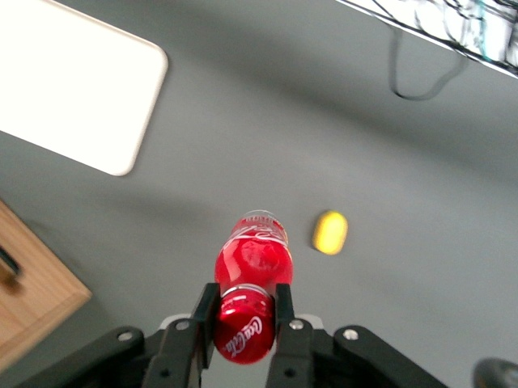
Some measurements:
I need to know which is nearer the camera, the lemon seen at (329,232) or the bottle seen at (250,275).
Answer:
The bottle.
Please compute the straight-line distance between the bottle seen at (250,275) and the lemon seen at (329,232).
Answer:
46.3 centimetres.
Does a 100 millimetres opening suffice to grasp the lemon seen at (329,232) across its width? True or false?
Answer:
True.
